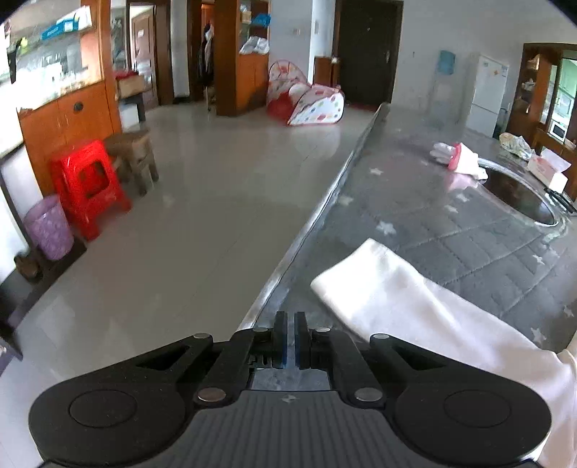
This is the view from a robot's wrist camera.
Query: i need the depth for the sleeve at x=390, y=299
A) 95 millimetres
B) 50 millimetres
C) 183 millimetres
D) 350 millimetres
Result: C)
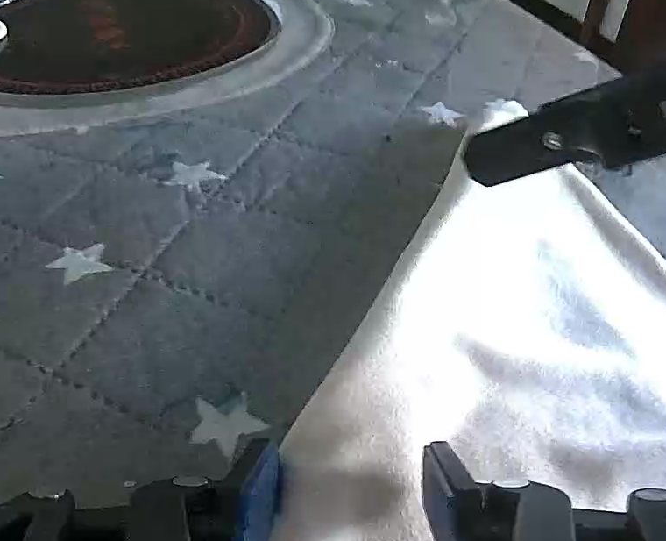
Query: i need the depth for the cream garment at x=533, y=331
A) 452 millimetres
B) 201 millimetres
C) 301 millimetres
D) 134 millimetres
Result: B)
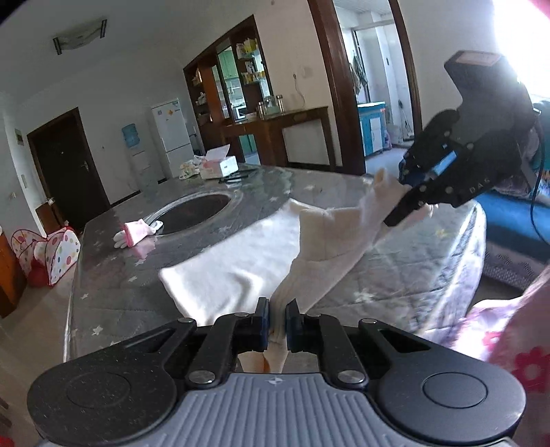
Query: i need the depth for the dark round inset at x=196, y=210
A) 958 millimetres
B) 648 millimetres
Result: B)
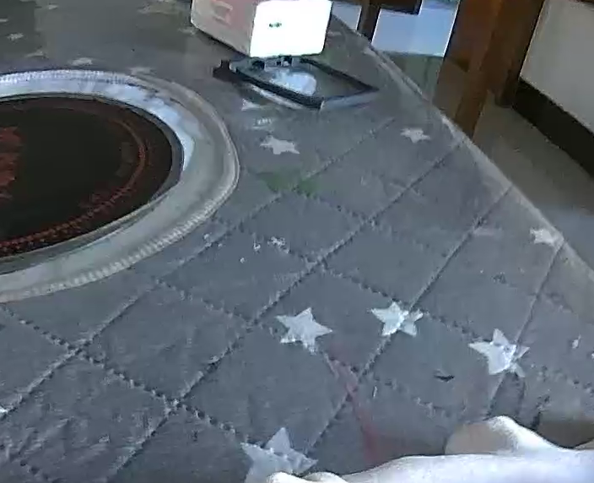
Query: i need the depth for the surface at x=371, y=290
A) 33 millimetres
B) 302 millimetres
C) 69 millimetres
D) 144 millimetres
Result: B)
